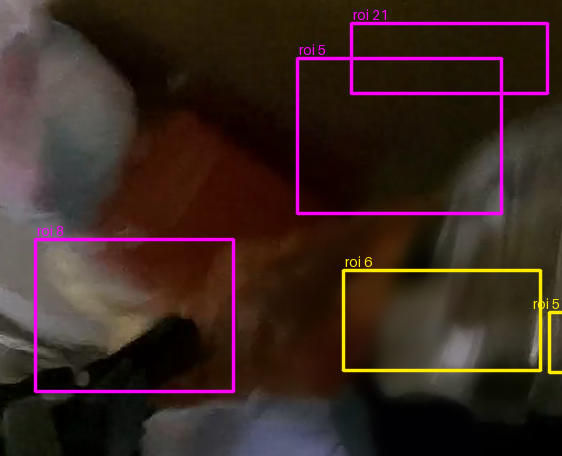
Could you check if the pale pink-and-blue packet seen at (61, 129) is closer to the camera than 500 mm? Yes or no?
Yes

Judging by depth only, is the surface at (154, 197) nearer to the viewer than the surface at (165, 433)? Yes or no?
Yes

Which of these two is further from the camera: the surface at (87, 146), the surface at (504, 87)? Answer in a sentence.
Of the surface at (87, 146) and the surface at (504, 87), the more distant from the viewpoint is the surface at (87, 146).

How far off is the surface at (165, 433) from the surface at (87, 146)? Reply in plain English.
Straight-line distance, the surface at (87, 146) to the surface at (165, 433): 312 mm.

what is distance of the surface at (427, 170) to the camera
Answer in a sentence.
The surface at (427, 170) has a depth from the camera of 429 mm.

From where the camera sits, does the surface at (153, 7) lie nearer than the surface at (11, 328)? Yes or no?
Yes

